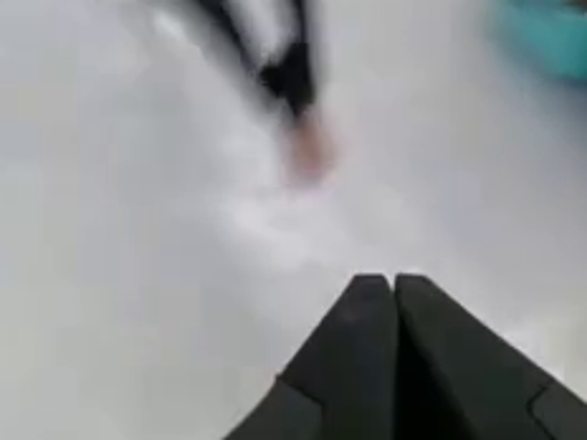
Query: Is the surface at <568, 127> nearer to the point the photo was taken from than the surface at <471, 436>? Write 1 for yes and 0 for no.
Result: 0
Query: How much distance separates the camera from the surface at <550, 299> (m)? Leave out the unit.
Result: 0.398
Query: What's the camera depth reading for the surface at <507, 115> (m)? Leave out the unit.
Result: 0.461
Query: From the camera, how far is the surface at <137, 400> (m)? Leave out the unit.
Result: 0.382
Query: Where along the depth axis is the surface at <77, 160>, counting from the camera (m)? Leave out the unit.
Result: 0.459
Query: camera to the surface at <337, 340> distance pls
(in m) Leave out the unit.
Result: 0.082
Query: What's the length of the vector from the surface at <568, 127> to the surface at <507, 115> (m)? Leave out the unit.
Result: 0.034
